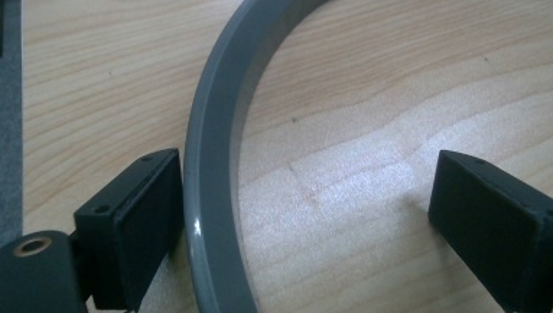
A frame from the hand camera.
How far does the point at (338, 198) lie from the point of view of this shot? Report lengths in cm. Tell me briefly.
Approximately 10.6 cm.
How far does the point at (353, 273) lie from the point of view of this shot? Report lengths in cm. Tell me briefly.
Approximately 9.6 cm.
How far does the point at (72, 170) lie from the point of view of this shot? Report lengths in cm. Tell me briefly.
Approximately 11.1 cm.
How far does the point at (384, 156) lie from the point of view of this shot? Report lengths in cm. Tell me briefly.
Approximately 11.3 cm.
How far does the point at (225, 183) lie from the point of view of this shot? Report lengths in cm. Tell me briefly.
Approximately 8.8 cm.
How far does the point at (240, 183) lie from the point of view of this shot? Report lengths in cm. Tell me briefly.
Approximately 10.9 cm.
